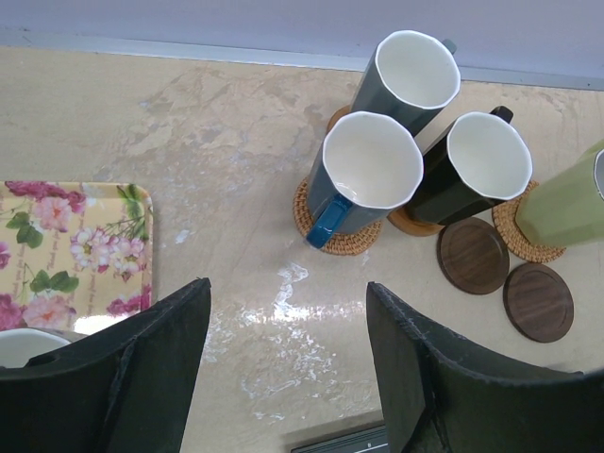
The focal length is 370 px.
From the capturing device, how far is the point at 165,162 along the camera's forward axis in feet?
1.22

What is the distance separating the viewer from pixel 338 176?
28.3 centimetres

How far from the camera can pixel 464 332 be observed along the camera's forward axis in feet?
1.28

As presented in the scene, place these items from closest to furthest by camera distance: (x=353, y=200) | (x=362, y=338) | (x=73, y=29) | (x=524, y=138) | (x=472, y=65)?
(x=353, y=200) < (x=362, y=338) < (x=73, y=29) < (x=524, y=138) < (x=472, y=65)

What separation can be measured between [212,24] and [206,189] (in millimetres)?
199

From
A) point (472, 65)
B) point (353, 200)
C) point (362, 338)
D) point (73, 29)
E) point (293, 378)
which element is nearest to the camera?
point (353, 200)

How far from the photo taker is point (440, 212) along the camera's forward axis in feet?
1.16

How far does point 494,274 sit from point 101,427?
1.391 feet

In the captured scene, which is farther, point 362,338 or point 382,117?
point 362,338

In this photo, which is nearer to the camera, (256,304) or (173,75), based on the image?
(256,304)

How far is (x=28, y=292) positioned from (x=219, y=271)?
160mm

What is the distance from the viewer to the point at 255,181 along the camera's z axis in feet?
1.27

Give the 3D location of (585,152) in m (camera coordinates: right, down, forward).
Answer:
(0.383, -0.106, 0.501)

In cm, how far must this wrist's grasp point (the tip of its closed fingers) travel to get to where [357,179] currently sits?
16.2

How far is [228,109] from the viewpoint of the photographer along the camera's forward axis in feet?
1.33

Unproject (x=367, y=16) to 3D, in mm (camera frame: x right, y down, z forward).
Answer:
(70, -250, 428)

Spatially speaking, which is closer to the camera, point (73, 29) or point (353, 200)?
point (353, 200)

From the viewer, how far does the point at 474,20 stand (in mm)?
448

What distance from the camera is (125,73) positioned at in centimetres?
39.0

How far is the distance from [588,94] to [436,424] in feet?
2.14

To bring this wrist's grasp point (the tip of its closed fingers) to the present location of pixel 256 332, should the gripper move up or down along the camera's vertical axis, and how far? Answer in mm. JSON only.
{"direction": "down", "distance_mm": 73}

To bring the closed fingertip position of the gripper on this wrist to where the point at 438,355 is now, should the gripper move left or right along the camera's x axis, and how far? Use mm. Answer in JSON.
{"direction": "right", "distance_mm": 35}

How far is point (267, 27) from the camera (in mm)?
431

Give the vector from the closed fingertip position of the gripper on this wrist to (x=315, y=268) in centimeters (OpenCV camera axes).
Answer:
(1.6, 1.5, 22.7)

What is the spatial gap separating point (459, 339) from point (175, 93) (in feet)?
1.30

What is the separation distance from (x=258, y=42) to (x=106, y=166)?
23.5cm

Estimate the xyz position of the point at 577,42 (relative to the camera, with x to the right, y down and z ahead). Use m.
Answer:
(0.372, -0.258, 0.504)
